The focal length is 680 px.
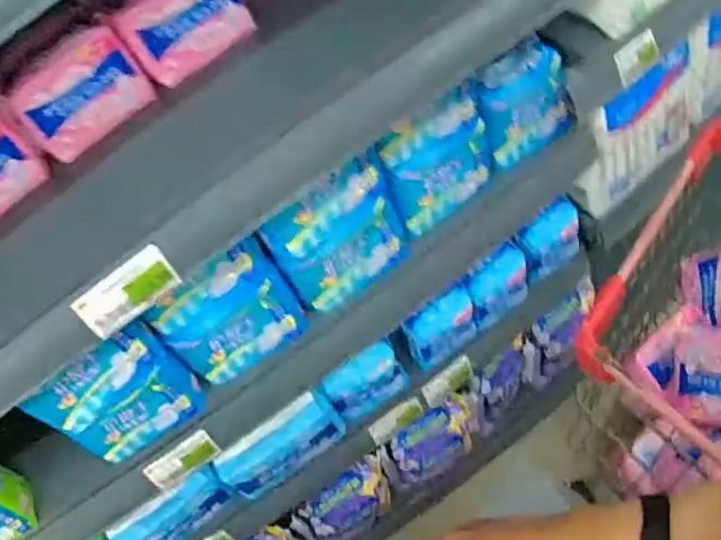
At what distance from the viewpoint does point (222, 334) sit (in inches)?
25.75

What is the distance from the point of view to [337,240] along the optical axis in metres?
0.65

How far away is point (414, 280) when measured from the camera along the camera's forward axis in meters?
0.79

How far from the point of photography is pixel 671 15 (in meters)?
0.74

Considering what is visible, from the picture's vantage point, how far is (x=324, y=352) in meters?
0.76

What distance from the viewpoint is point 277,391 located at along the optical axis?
0.75 m

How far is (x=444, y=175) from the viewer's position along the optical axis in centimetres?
70.7

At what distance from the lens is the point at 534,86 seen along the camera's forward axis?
719mm
